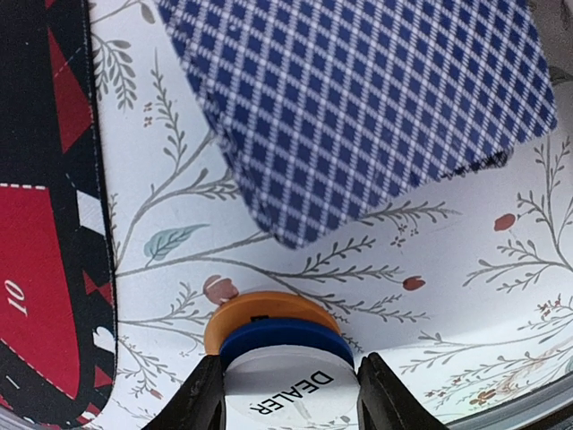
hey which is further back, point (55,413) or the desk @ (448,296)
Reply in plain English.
Point (55,413), I'd say.

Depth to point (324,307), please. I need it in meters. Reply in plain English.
I'd estimate 0.094 m.

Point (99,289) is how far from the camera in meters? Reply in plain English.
The camera is 0.093 m from point (99,289).

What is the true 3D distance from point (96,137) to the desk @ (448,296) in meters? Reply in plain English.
0.122 m or so.

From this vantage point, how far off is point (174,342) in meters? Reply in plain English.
It's about 0.103 m away.

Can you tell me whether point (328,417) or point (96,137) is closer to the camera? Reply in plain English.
Looks like point (96,137).

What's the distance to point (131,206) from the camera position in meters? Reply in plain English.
Close to 0.083 m.

